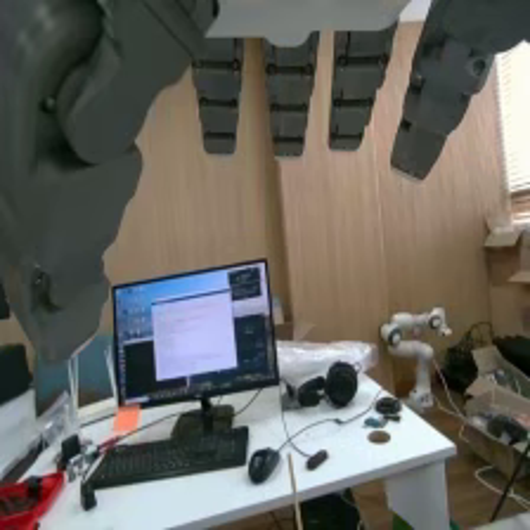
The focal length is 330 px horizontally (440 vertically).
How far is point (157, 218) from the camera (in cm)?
261.6
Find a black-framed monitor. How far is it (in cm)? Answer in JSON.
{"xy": [202, 334], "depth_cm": 108.6}
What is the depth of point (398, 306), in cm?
279.0
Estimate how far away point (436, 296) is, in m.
2.87
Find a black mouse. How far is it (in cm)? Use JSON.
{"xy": [261, 464], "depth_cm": 79.3}
